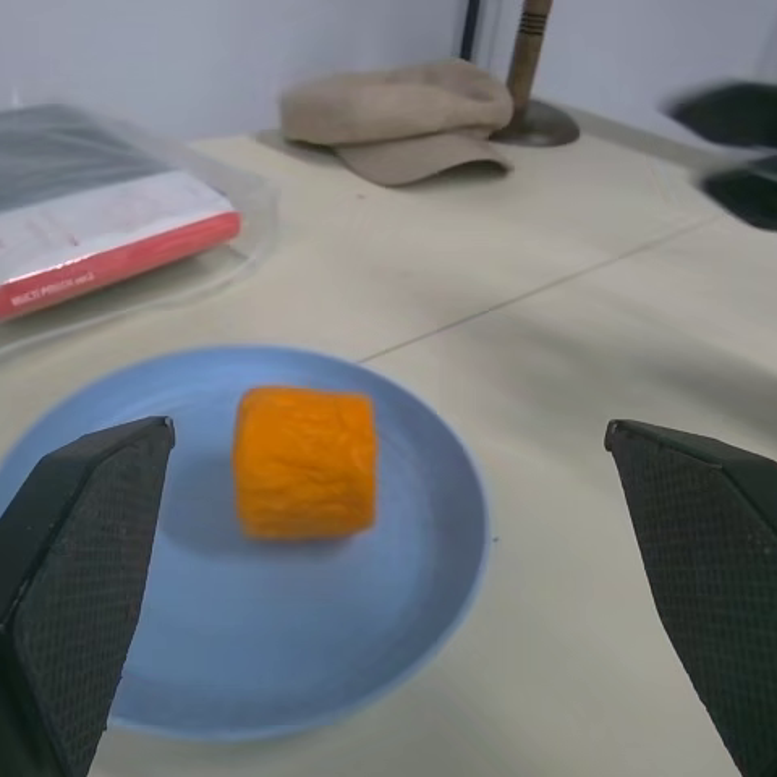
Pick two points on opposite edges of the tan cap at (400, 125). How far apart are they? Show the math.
Physical span ~ 21.4 cm
Endpoints: (292, 140), (512, 110)
Apparent span = sqrt((512 - 292)**2 + (140 - 110)**2) = 222 px
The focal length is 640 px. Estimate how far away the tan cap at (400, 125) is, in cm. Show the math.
Depth = focal length * physical span / apparent span = 640 * 21.4 / 222 = 61.7 cm
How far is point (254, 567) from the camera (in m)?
0.244
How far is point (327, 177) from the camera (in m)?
0.591
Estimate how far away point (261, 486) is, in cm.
22.7
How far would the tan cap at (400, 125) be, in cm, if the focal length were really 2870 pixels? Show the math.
Depth = focal length * physical span / apparent span = 2870 * 21.4 / 222 = 276.7 cm
